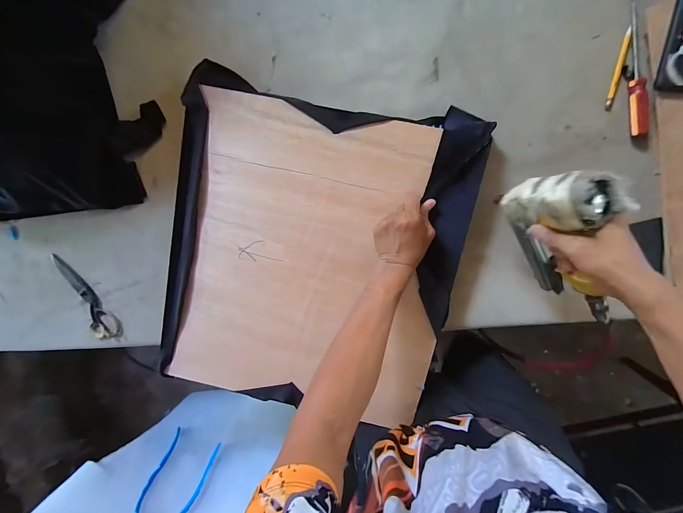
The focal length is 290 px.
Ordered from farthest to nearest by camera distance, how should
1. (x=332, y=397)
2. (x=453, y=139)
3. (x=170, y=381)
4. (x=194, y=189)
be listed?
(x=170, y=381) > (x=194, y=189) > (x=453, y=139) > (x=332, y=397)

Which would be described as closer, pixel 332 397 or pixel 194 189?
pixel 332 397

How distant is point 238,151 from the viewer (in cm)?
52.2

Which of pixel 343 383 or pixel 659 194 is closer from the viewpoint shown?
pixel 343 383

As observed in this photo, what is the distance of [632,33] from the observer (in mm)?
463

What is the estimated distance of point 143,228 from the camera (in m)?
0.639

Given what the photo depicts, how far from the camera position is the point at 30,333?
731mm

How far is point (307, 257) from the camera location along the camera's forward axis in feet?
1.776

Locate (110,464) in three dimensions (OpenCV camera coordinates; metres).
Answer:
(-0.849, 0.761, 1.075)

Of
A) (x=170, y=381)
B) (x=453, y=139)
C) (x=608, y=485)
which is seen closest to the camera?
(x=453, y=139)

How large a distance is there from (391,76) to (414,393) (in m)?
0.580

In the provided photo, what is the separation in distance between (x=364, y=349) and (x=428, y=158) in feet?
1.053

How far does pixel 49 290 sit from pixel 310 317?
2.262 feet

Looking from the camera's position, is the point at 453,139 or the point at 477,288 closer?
the point at 453,139

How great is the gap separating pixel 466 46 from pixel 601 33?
20.7cm

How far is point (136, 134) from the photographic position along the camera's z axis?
589mm

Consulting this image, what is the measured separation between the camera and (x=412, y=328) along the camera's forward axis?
1.721ft

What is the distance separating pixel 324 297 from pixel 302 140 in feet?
0.914

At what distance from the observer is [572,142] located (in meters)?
0.494

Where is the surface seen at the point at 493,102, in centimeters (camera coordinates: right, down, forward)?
(26.5, -26.7, 51.0)

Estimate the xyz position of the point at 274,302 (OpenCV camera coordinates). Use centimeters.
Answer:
(-12.7, 8.8, 55.9)

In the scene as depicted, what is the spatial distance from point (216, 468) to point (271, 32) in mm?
1418

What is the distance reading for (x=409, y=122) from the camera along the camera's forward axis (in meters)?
0.486
